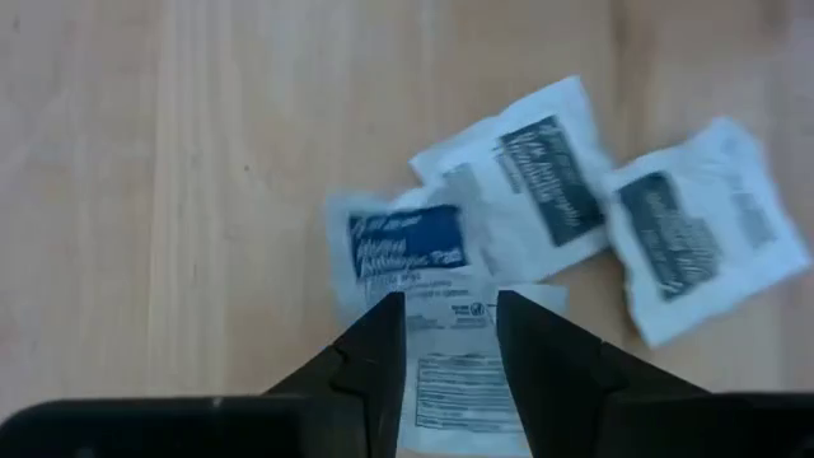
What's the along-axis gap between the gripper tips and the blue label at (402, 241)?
around 0.5 in
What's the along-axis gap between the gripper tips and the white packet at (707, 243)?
around 0.6 in
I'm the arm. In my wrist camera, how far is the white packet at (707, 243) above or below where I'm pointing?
up 0.5 in
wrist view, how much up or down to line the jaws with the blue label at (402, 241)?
up 0.5 in
